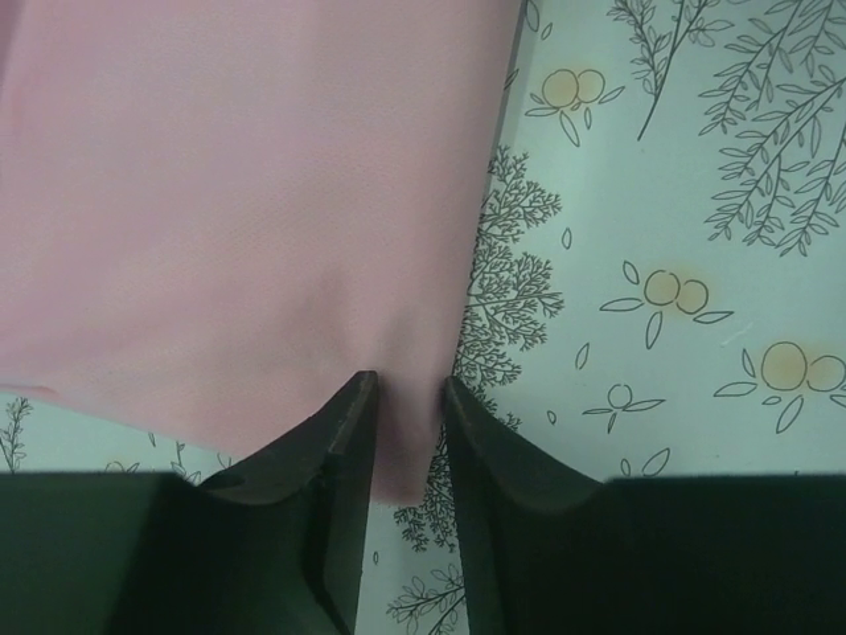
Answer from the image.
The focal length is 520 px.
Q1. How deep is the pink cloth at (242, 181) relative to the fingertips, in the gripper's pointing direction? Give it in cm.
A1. 5.1

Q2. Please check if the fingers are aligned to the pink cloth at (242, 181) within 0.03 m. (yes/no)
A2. No.

